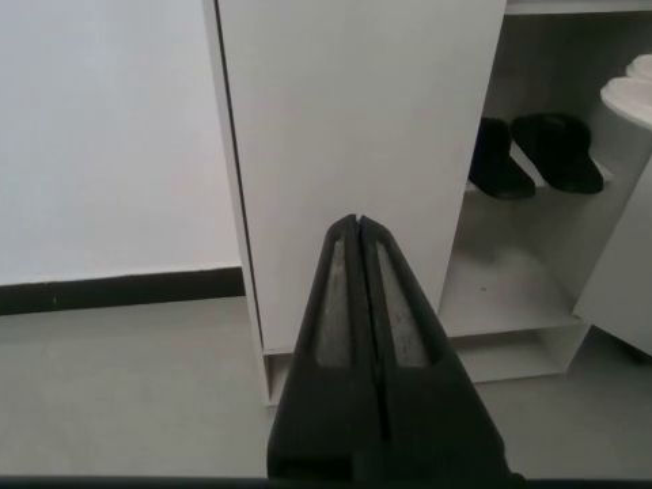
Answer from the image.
Which one's further back, the bottom board at x=501, y=294 or the spot at x=67, y=68? Answer in a sentence. Answer: I think the bottom board at x=501, y=294.
Which one's further back, the spot at x=128, y=57 or the spot at x=241, y=63? Answer in a sentence. Answer: I think the spot at x=128, y=57.
Which one's further back, the spot at x=579, y=49 or the spot at x=466, y=250? Answer in a sentence. Answer: I think the spot at x=466, y=250.
Next, the distance between the spot at x=128, y=57 and the bottom board at x=501, y=294. Roughly is fine. Answer in a sentence. Answer: It comes to 25 inches.
How far is the spot at x=539, y=136 from where the picture was taken? Roughly is fine. Tell me briefly. Answer: Looks like 24 inches.
